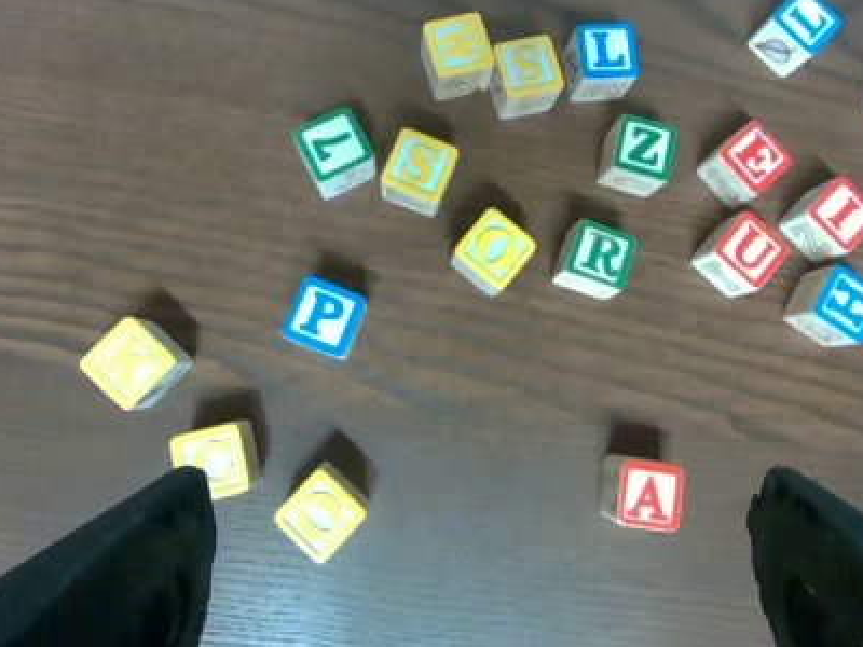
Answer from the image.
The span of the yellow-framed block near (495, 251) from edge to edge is 3.0 centimetres.
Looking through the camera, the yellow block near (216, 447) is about 30.5 centimetres away.
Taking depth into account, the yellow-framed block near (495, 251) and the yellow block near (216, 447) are 15.3 centimetres apart.
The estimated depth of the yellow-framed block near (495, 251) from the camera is 33.5 centimetres.
